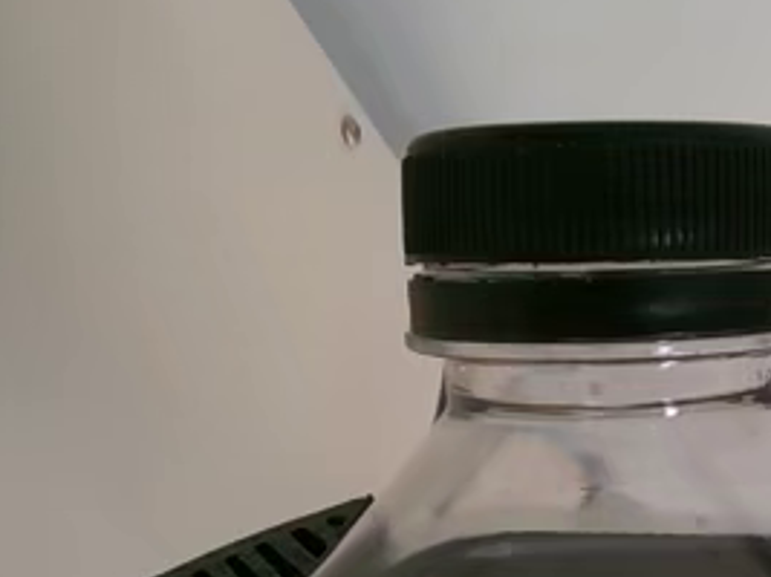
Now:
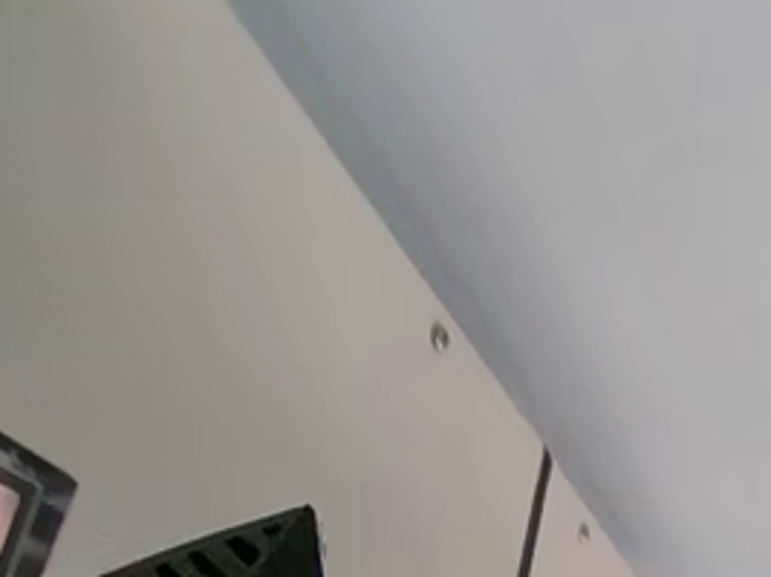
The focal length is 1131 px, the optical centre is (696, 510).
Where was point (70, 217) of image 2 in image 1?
out of view
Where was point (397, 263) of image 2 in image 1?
[297, 37]
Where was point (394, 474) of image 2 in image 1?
[302, 276]
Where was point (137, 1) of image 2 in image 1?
out of view
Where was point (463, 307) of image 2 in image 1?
[374, 97]
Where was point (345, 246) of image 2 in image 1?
[236, 10]
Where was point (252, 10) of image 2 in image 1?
out of view
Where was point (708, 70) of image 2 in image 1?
out of view
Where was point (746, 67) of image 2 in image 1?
out of view
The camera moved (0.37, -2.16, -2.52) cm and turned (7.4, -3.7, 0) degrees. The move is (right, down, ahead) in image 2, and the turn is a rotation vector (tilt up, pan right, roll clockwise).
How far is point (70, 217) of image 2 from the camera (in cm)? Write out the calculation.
In image 1: out of view, so can't triangulate
Depth ~ 36.3 cm
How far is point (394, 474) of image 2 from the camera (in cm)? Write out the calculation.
In image 1: (302, 276)
Lens distortion: small
Corrected for the turn = (302, 276) rotated by (-7.4, 3.7, 0) degrees = (388, 428)
Disparity in y = 428 - 474 = -46 px
Pixels from centre = 428 - 510 = -82 px
Depth = (focal length * move down - pixels from centre * move ahead) / disparity = (1131 * (-2.16) - (-82) * (-2.52)) / (-46) = (-2442.96 - 206.64) / (-46) = -2649.6 / (-46) = 57.6 cm
